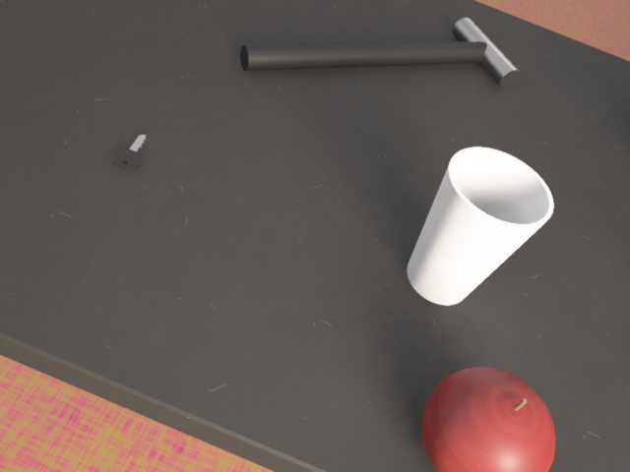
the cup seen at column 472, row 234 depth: 368 millimetres
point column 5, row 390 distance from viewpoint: 903 millimetres
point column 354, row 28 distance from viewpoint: 683 millimetres
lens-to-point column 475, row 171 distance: 410 millimetres
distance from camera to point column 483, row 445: 302 millimetres
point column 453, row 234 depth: 379 millimetres
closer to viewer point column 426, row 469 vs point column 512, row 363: point column 426, row 469
